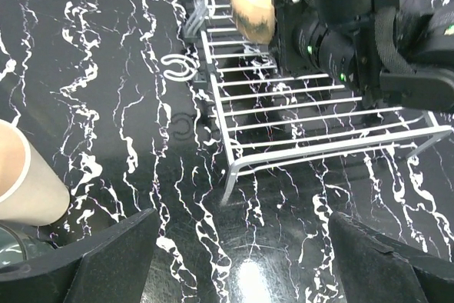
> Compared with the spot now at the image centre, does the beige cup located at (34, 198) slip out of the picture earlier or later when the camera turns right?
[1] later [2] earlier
[2] earlier
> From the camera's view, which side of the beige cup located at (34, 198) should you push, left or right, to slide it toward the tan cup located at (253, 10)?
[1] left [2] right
[1] left
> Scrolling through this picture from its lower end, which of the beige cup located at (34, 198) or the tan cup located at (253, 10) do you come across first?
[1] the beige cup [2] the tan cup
[1] the beige cup
